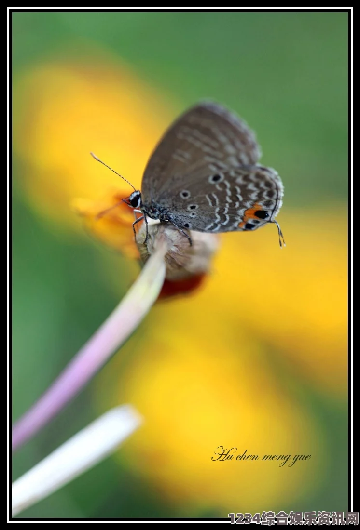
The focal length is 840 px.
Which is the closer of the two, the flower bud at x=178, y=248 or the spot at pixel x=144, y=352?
the flower bud at x=178, y=248
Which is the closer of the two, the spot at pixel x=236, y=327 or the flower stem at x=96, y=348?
the flower stem at x=96, y=348
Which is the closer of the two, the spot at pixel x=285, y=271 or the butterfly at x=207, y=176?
the butterfly at x=207, y=176
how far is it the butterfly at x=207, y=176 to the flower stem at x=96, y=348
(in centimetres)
It's about 3 centimetres.
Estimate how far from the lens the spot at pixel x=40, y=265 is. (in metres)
About 0.13 metres from the camera.
